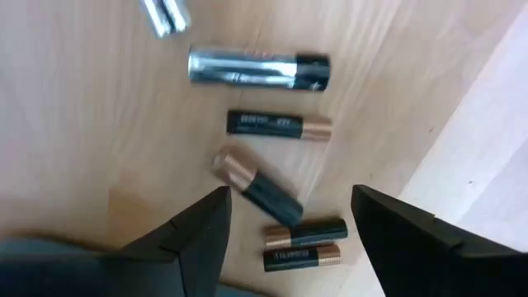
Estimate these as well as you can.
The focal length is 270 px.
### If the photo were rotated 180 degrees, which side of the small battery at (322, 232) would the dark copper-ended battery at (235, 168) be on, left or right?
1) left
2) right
2)

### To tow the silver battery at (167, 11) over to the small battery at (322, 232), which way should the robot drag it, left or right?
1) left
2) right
2)

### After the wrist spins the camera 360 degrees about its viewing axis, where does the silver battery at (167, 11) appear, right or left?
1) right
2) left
2)

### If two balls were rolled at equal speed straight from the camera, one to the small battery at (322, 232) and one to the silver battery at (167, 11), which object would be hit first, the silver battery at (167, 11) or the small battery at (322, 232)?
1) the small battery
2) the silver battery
2)

